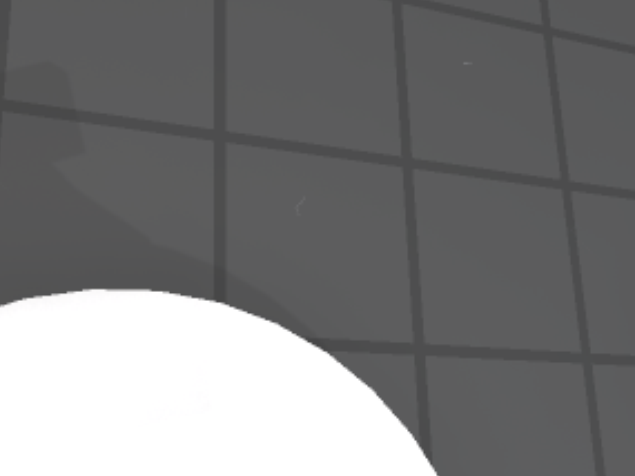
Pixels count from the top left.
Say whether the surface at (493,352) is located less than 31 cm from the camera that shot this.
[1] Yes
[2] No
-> [1]
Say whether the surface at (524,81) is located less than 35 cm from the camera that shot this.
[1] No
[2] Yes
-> [2]
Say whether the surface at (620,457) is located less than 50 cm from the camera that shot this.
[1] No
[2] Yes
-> [2]
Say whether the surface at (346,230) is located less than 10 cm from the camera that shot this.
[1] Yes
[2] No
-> [2]
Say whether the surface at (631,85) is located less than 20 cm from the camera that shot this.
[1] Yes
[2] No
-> [2]
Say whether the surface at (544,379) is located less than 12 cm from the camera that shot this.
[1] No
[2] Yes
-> [1]
